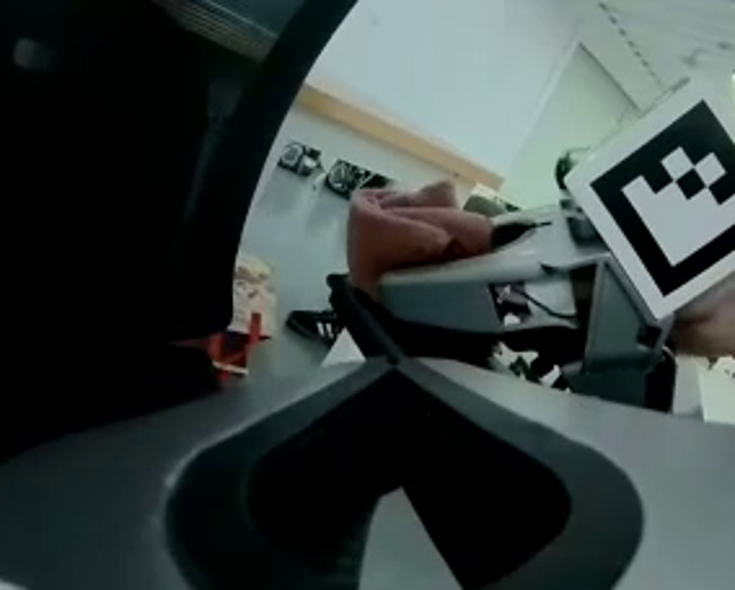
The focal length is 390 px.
At what distance from the camera does the cloth at [407, 229] appear? (in m) Leave out the unit. Answer: 0.20
At what distance from the camera does pixel [630, 94] appear? (in m) Leave out the unit. Answer: 3.74
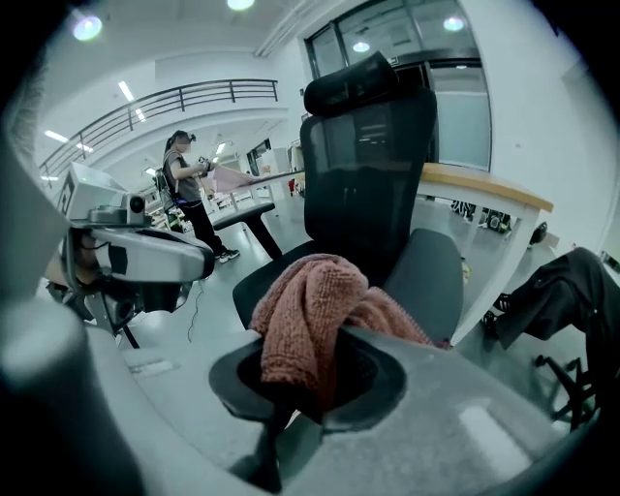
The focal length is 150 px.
At what distance from the camera does pixel [227, 288] appear? (in m) Leave out the unit. Answer: 1.23
At what distance from the camera does pixel [257, 278] appear? (in m) Leave out the unit. Answer: 0.53
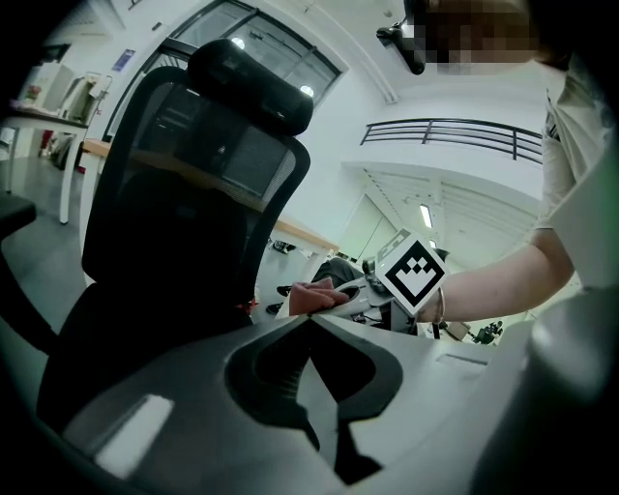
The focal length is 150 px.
At what distance from the camera does the cloth at [312, 296] appear? (in m) Leave out the unit. Answer: 0.19
At what distance from the camera does pixel [355, 230] appear? (in m) Leave out the unit. Answer: 4.36
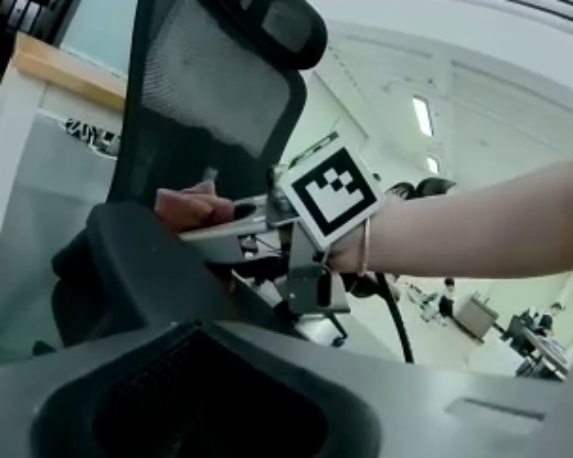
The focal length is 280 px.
At what distance from the camera does pixel [377, 40] appear? (in m) Leave out the unit. Answer: 3.06
At what distance from the camera does pixel [398, 108] appear? (in m) Leave out the unit. Answer: 4.81
